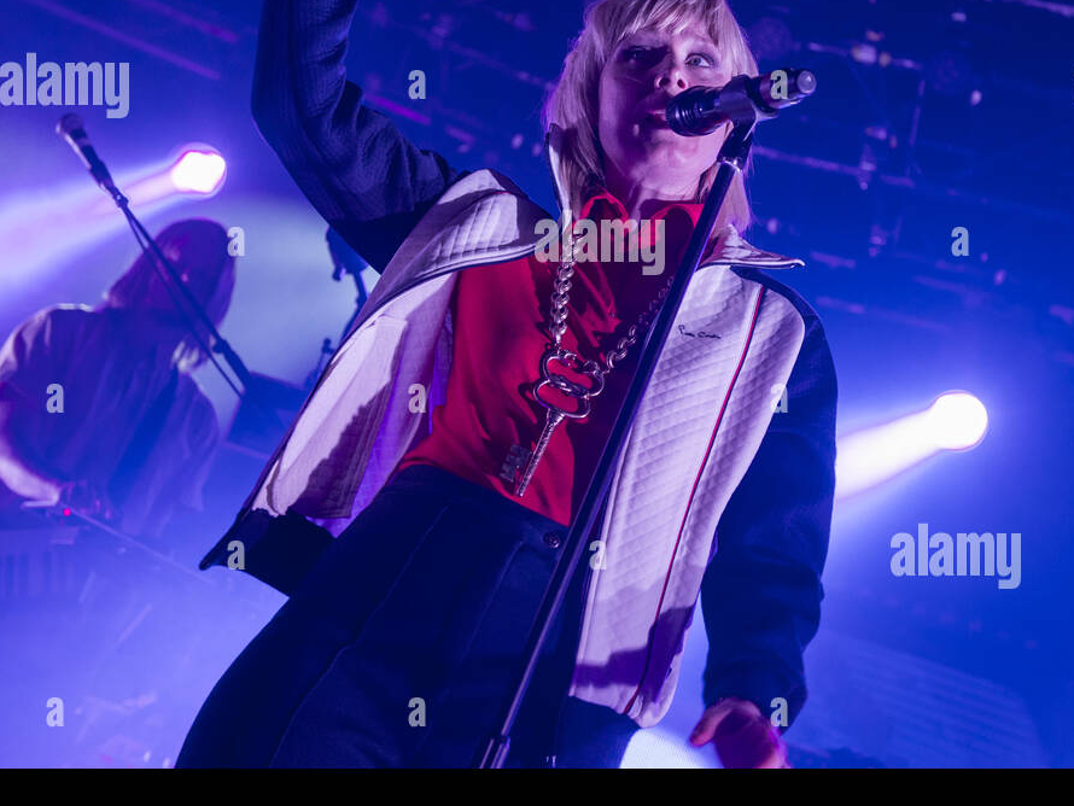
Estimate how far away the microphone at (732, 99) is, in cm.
152.1
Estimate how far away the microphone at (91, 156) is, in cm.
443.8
